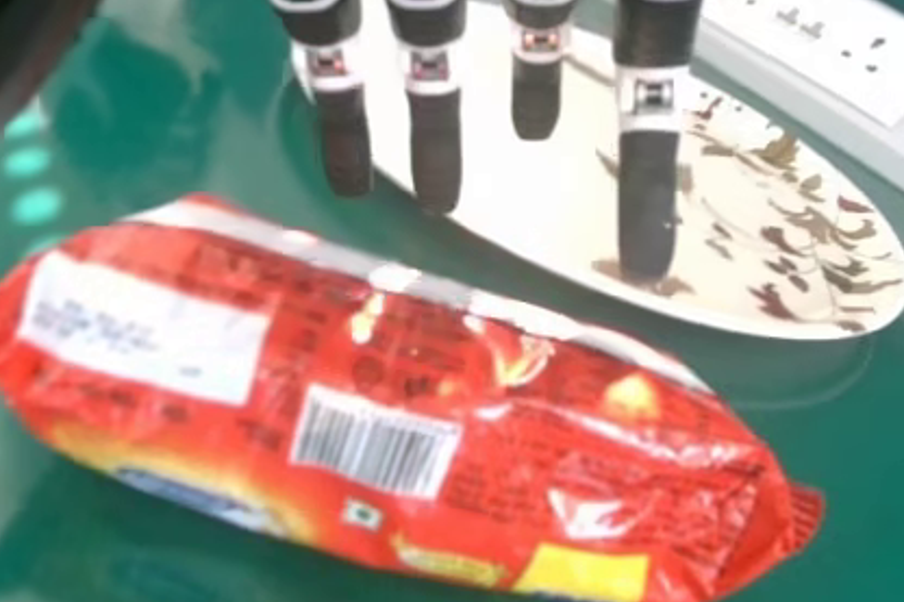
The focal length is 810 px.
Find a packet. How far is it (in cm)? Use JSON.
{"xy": [379, 420], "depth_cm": 12.7}
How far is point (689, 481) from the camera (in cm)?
13.6
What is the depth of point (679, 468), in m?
0.135
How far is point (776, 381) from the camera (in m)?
0.258
